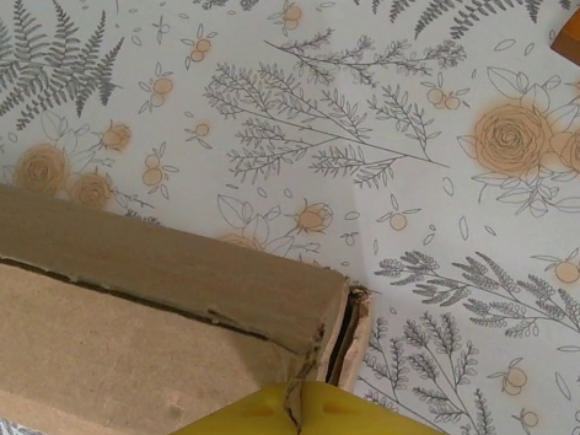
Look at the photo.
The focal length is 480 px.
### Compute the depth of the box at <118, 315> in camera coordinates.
4.4in

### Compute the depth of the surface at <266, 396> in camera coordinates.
3.3in

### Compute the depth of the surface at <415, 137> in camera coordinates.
10.8in

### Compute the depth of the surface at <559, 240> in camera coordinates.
9.8in

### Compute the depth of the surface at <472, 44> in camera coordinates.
11.1in

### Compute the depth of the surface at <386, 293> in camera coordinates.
10.2in

